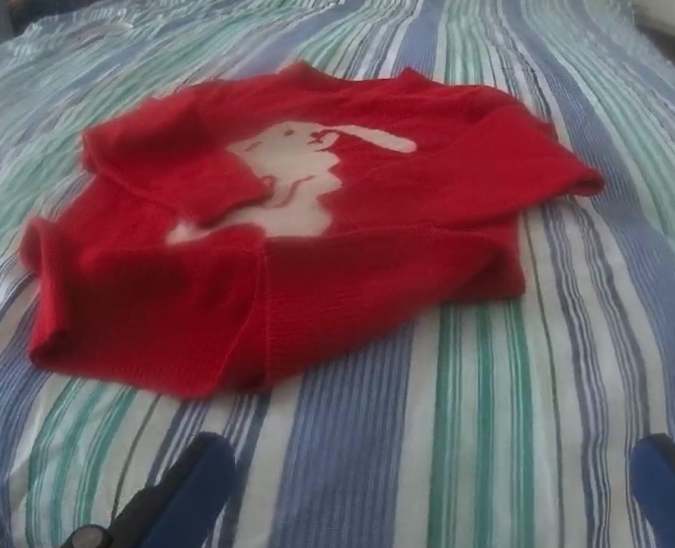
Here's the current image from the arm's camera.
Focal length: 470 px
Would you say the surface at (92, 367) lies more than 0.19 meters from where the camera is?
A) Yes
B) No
A

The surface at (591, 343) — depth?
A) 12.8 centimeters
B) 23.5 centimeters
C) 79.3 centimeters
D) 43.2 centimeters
B

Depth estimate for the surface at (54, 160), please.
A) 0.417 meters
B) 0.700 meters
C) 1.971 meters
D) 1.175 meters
A

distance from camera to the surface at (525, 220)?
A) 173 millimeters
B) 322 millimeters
B

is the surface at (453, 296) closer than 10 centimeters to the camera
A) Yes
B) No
B

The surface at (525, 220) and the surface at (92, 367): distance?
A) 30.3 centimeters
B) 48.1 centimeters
A

